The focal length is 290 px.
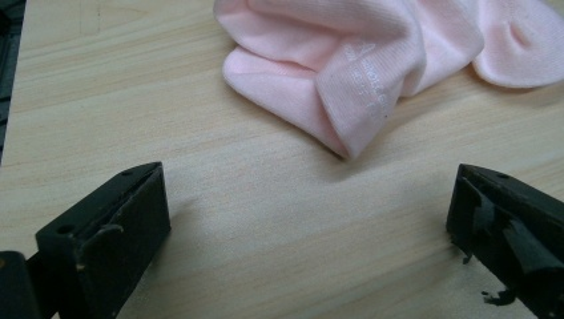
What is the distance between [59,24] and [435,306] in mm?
223

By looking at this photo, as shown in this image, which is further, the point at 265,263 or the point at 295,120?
the point at 295,120

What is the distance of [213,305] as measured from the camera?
0.319 ft

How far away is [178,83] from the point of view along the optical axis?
0.14m

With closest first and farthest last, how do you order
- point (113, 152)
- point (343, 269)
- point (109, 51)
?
1. point (343, 269)
2. point (113, 152)
3. point (109, 51)

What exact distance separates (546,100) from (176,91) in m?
0.18

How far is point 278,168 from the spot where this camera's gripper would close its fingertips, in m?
0.01

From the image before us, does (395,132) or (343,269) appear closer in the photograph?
(343,269)

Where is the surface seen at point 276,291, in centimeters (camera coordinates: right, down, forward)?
(-0.2, 4.5, 9.9)

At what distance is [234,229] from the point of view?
0.11 meters

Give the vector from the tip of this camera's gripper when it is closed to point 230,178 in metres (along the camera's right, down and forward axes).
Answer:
(-0.031, 0.000, 0.005)

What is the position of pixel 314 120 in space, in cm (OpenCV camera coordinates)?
(1.3, -1.6, 12.1)

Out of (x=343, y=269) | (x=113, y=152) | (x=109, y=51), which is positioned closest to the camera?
(x=343, y=269)

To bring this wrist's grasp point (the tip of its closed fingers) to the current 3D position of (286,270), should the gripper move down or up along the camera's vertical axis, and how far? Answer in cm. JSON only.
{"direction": "down", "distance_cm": 3.2}

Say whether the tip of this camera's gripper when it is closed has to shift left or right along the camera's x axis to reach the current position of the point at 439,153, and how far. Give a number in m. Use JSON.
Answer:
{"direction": "right", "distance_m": 0.058}

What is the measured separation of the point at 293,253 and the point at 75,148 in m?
0.10

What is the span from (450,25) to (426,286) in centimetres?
11.9

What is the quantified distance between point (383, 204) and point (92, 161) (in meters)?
0.12

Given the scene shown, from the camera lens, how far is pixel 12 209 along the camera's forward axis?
11.2 cm

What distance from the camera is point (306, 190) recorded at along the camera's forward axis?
116 mm

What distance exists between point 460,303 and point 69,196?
0.494 ft

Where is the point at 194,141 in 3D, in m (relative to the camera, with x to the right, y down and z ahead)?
(-0.038, -0.008, 0.126)

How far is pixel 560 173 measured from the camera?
0.12 m

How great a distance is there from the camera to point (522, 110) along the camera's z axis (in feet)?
0.44

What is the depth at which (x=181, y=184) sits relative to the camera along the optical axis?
4.61 inches

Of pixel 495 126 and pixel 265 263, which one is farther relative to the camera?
pixel 495 126

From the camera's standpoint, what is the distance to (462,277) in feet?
0.33
